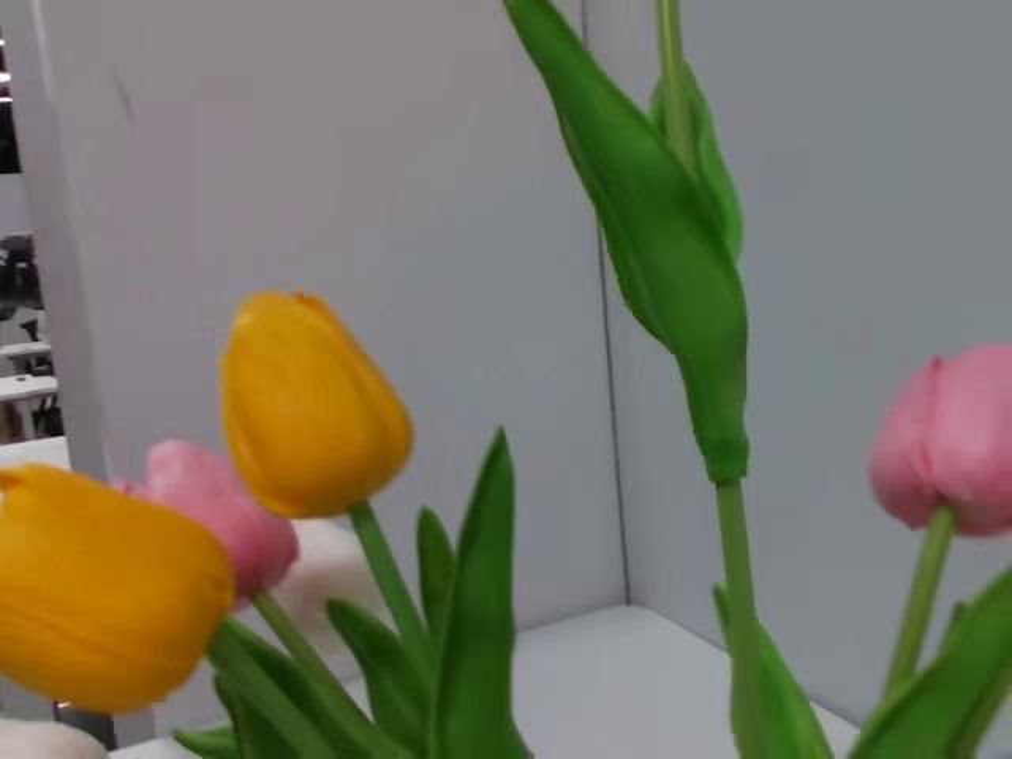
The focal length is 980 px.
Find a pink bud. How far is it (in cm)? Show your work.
Pixel: (192, 481)
Edges: (149, 454), (283, 574)
Span in the image = sqrt((283 - 149)**2 + (574 - 454)**2) = 180 px
Real span ~ 4.3 cm
Depth = focal length * real span / span in the image = 980 * 4.3 / 180 = 23.4 cm
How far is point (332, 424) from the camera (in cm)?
18.5
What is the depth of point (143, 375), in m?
0.68
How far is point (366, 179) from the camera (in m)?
0.72
